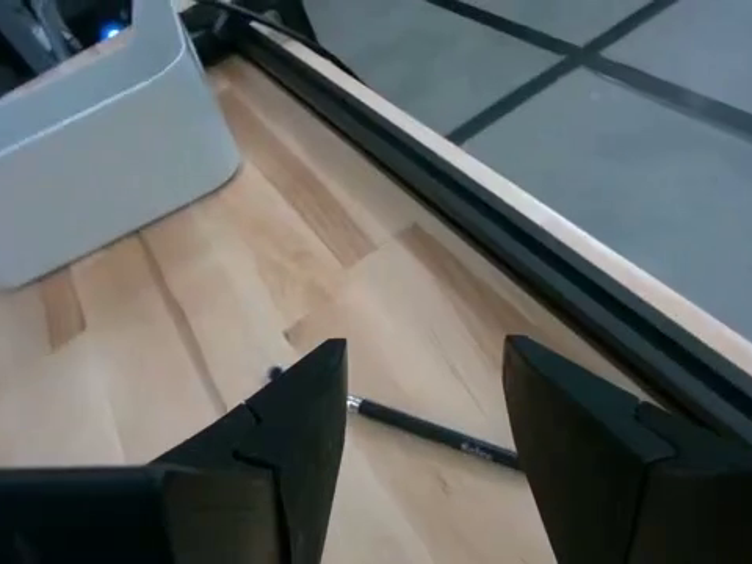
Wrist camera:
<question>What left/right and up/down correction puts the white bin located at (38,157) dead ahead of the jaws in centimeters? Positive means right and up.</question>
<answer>-19.5, +2.4</answer>
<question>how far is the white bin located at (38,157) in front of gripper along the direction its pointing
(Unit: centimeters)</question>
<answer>17.4</answer>
